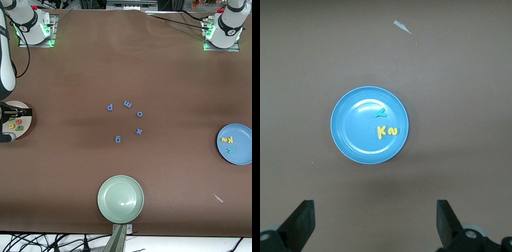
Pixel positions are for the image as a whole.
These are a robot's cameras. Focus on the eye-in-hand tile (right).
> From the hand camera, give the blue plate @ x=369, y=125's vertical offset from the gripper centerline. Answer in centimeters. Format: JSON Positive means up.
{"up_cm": 3.0}
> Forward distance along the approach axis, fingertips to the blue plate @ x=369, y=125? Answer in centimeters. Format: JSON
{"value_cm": 38.0}
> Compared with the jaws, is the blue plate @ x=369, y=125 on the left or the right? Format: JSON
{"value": "left"}
